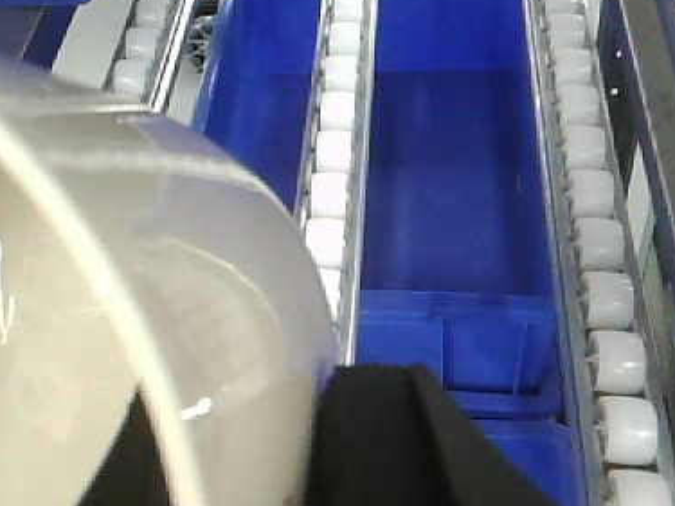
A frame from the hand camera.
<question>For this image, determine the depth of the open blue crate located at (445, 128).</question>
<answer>The z-distance from the camera to the open blue crate located at (445, 128) is 100 centimeters.</answer>
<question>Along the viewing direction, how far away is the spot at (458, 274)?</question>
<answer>Along the camera's viewing axis, the spot at (458, 274) is 89 centimeters out.</answer>
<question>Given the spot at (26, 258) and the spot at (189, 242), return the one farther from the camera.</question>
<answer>Given the spot at (26, 258) and the spot at (189, 242), the farther one from the lens is the spot at (26, 258).</answer>
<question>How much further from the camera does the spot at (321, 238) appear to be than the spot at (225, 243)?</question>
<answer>Measured from the camera, the spot at (321, 238) sits behind the spot at (225, 243) by 40 centimeters.</answer>
